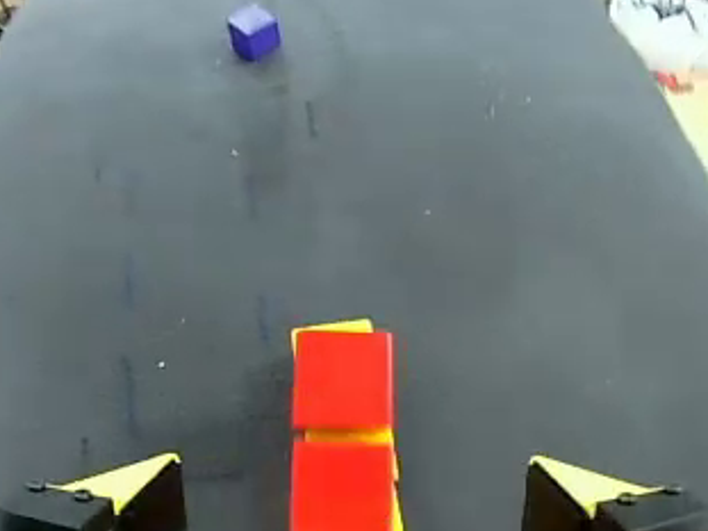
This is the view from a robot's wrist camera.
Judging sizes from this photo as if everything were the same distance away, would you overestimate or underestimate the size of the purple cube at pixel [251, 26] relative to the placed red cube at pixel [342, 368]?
underestimate

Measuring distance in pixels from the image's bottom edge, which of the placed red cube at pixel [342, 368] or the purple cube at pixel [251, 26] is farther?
the purple cube

